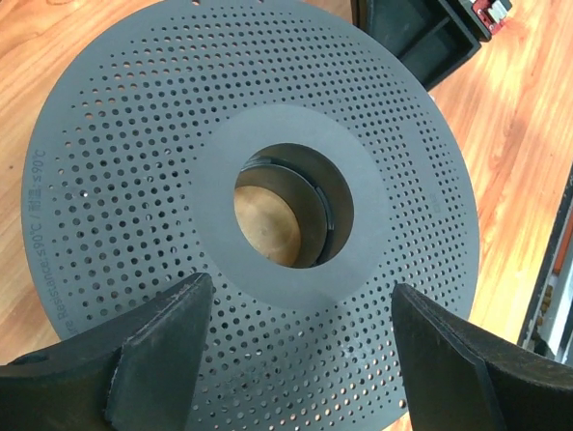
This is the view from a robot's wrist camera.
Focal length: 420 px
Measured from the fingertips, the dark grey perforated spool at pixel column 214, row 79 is 3.7 inches away.
